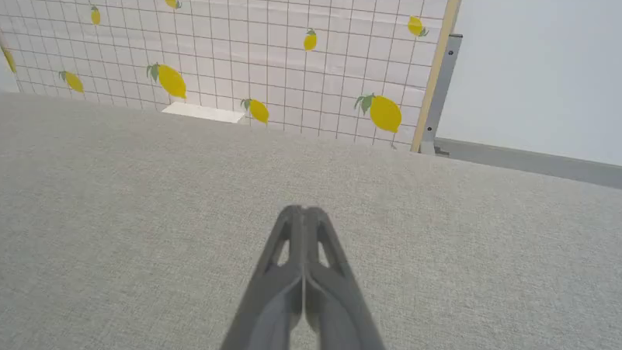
Is it the surface at (133, 291) or the surface at (492, 19) that's farther from the camera?
Answer: surface at (492, 19)
Is it the case that the surface at (416, 163) lies farther from the camera than the surface at (95, 19)? Yes or no?
Answer: No
Distance between the surface at (95, 19) and the surface at (416, 163) please
Answer in mm. Number only.
Answer: 1000
Where along the depth axis is the surface at (118, 332), counting from the camera in mm? Number only.
Answer: 236
Given the surface at (12, 161) and the surface at (24, 263), return the one closer to the camera.
Answer: surface at (24, 263)
